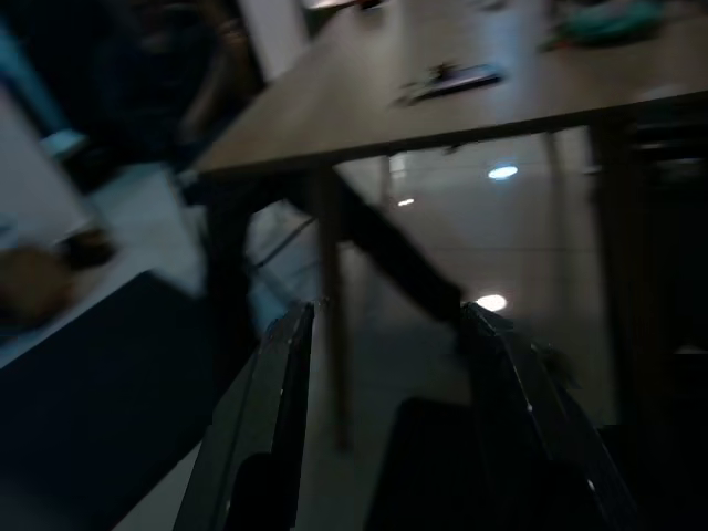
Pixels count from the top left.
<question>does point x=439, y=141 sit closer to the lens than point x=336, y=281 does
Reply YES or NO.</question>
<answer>YES</answer>
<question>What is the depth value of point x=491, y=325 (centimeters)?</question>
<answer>9.9</answer>
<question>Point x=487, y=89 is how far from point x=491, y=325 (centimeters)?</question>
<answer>54.6</answer>
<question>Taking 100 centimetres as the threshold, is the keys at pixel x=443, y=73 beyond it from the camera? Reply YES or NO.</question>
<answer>NO</answer>
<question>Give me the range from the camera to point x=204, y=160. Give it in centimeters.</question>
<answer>61.4</answer>
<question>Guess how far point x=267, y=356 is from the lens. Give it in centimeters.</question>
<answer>8.4</answer>
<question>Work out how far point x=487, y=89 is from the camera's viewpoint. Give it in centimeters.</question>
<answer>56.8</answer>
